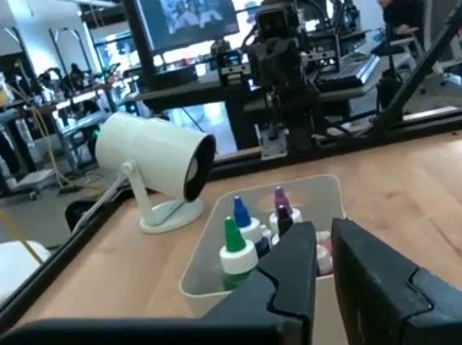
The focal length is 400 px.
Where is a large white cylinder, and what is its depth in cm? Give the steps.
Location: (166, 149)
Opposite edges: (99, 137), (209, 171)
Size in pixels = √((209 - 99)² + (171 - 137)²) = 115 px
Real size ≈ 17.1 cm
Distance from the camera = focal length × real size / size in pixels = 400 × 17.1 / 115 = 59.5 cm
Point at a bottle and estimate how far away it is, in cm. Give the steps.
Location: (237, 252)
Opposite edges: (219, 255), (255, 249)
Size in pixels = √((255 - 219)² + (255 - 249)²) = 36 px
Real size ≈ 2.8 cm
Distance from the camera = focal length × real size / size in pixels = 400 × 2.8 / 36 = 31.1 cm
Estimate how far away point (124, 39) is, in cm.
482.9
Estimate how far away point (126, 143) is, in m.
0.575
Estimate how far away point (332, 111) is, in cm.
104.1
